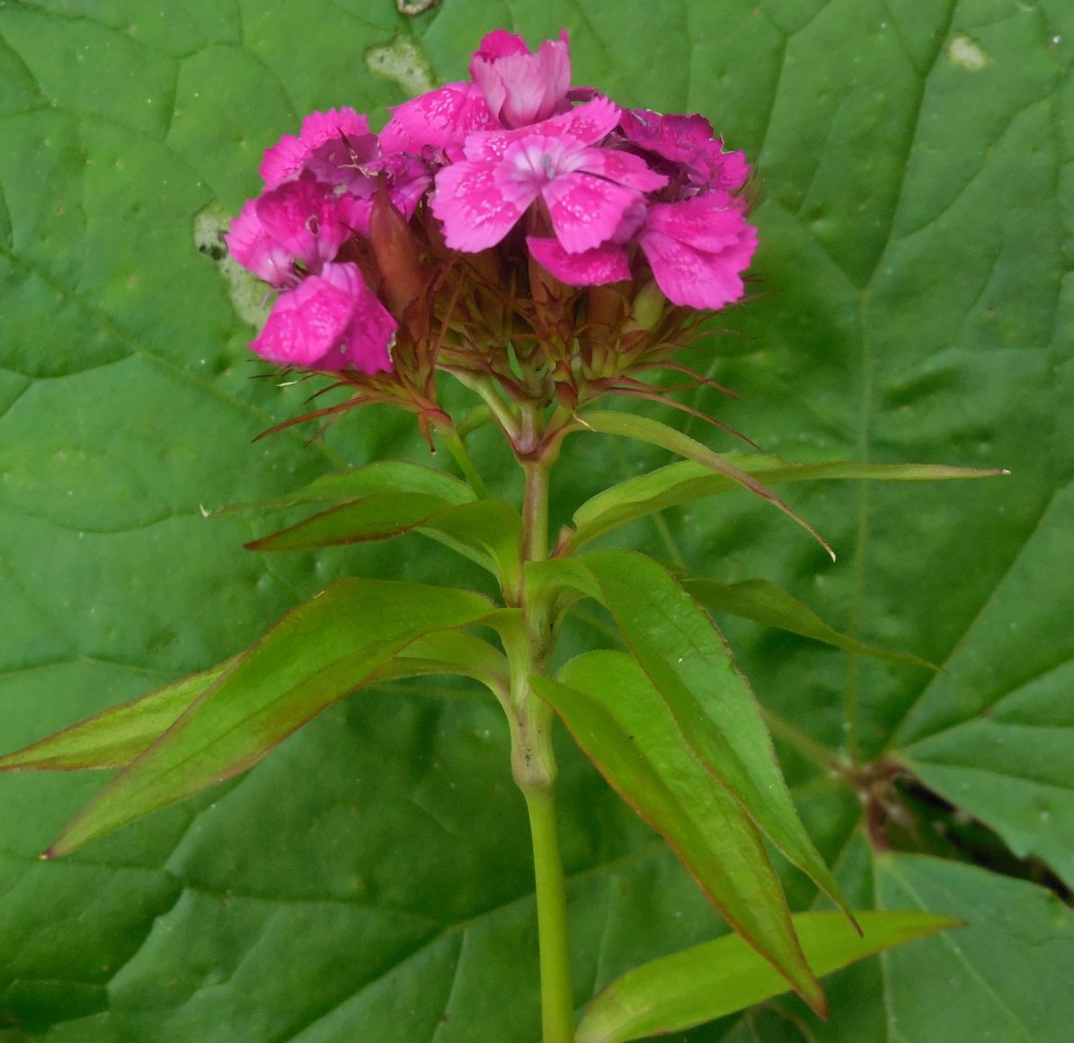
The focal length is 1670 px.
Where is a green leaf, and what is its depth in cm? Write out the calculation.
Pixel: (273, 693)
Opposite edges: (48, 854), (434, 586)
Apparent size = √((434 − 48)² + (854 − 586)²) = 470 px
True size ≈ 5.7 cm
Depth = focal length × true size ÷ apparent size = 1670 × 5.7 ÷ 470 = 20.3 cm
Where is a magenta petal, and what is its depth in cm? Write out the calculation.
Pixel: (329, 325)
Opposite edges: (261, 331), (394, 321)
Apparent size = √((394 − 261)² + (331 − 321)²) = 133 px
True size ≈ 1.6 cm
Depth = focal length × true size ÷ apparent size = 1670 × 1.6 ÷ 133 = 20.1 cm
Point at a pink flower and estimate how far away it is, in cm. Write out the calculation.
Pixel: (545, 177)
Opposite edges: (431, 203), (644, 162)
Apparent size = √((644 − 431)² + (203 − 162)²) = 217 px
True size ≈ 2.6 cm
Depth = focal length × true size ÷ apparent size = 1670 × 2.6 ÷ 217 = 20.0 cm
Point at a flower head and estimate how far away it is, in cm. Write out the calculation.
Pixel: (497, 236)
Opposite edges: (235, 258), (742, 215)
Apparent size = √((742 − 235)² + (258 − 215)²) = 509 px
True size ≈ 6.4 cm
Depth = focal length × true size ÷ apparent size = 1670 × 6.4 ÷ 509 = 21.0 cm
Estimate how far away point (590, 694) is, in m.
0.216
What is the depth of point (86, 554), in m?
0.272
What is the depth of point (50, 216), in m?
0.276
